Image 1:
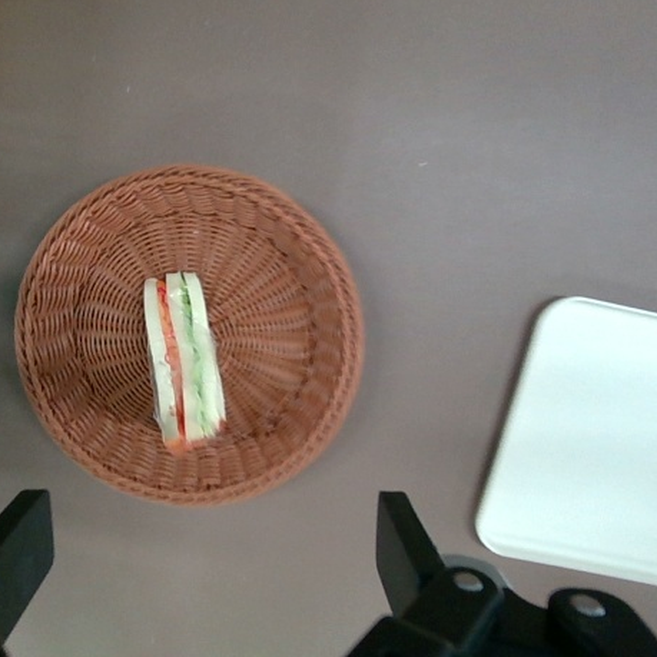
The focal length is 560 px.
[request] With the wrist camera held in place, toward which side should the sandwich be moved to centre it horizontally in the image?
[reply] right
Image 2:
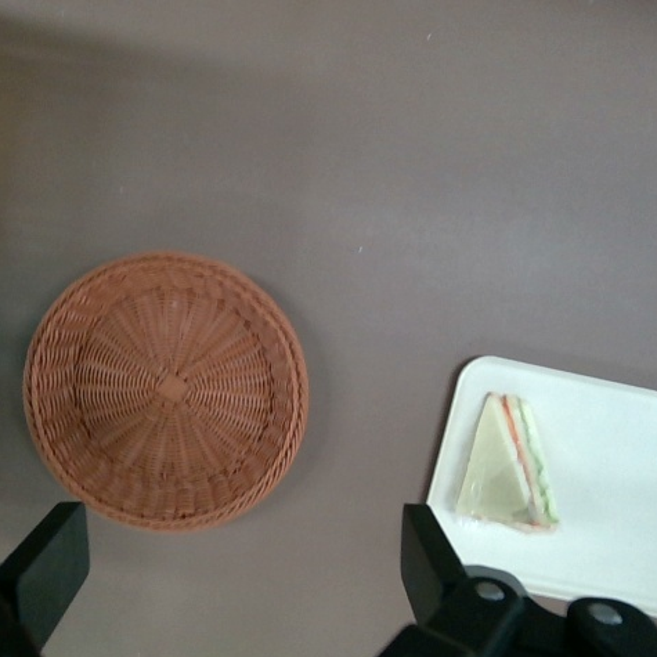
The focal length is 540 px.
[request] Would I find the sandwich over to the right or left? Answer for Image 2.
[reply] right
